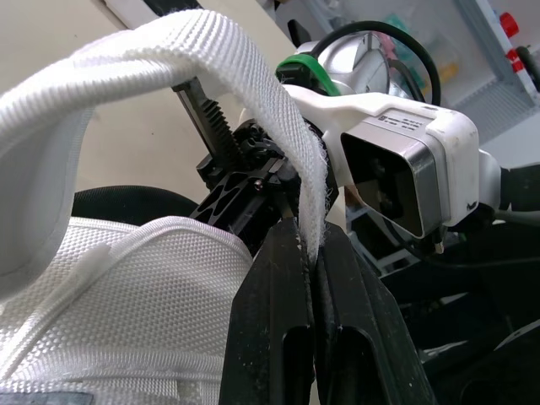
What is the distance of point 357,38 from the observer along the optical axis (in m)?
0.184

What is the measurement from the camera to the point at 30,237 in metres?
0.075

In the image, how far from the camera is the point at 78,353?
76mm

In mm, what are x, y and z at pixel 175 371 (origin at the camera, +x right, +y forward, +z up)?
(-25, 85, -44)

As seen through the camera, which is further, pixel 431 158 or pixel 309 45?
pixel 309 45

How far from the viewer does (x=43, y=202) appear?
0.072 meters

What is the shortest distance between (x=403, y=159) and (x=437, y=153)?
1.1 cm

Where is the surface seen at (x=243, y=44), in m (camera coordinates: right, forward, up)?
(-0.005, 0.065, 0.032)

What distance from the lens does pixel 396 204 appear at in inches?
5.03

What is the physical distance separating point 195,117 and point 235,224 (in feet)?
0.161

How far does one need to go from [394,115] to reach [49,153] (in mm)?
111

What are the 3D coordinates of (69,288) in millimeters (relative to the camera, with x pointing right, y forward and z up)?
(-49, 80, -21)

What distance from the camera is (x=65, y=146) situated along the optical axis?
0.067 meters

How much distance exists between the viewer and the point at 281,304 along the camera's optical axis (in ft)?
0.201

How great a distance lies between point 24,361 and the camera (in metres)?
0.072

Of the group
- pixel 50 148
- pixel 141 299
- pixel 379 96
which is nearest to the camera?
pixel 50 148

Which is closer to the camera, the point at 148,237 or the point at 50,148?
the point at 50,148

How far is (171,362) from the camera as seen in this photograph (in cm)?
8.7

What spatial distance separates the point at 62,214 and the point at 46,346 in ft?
0.100

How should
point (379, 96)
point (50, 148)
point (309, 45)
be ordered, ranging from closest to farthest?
point (50, 148)
point (379, 96)
point (309, 45)

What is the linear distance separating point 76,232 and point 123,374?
1.71 inches

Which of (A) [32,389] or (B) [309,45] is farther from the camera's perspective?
(B) [309,45]

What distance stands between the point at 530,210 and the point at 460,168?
208mm
